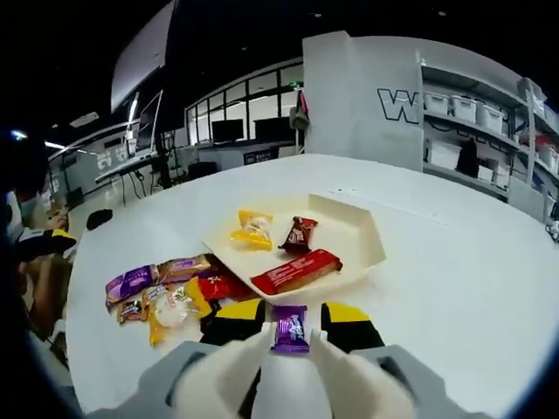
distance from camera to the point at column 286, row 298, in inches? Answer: 5.1 in
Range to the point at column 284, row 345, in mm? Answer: 111 mm
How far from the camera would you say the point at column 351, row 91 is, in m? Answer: 1.972 m
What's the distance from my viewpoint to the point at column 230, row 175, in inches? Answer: 23.8 in
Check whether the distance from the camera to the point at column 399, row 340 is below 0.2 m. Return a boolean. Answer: True
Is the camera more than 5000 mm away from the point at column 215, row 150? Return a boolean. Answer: False
